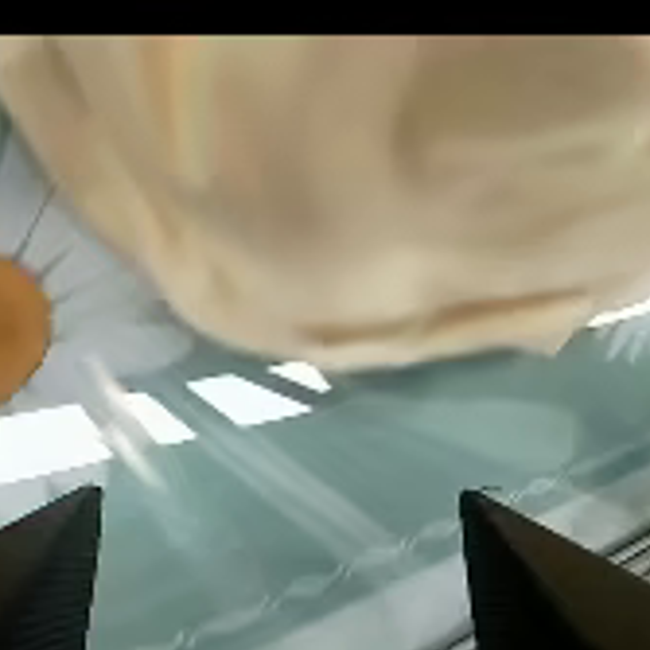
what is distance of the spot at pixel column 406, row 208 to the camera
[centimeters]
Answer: Approximately 28.3 cm
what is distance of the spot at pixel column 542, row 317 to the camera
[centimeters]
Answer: Approximately 36.4 cm
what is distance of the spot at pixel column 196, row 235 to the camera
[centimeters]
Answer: Approximately 23.9 cm
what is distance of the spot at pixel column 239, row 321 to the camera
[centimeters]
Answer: Approximately 25.9 cm
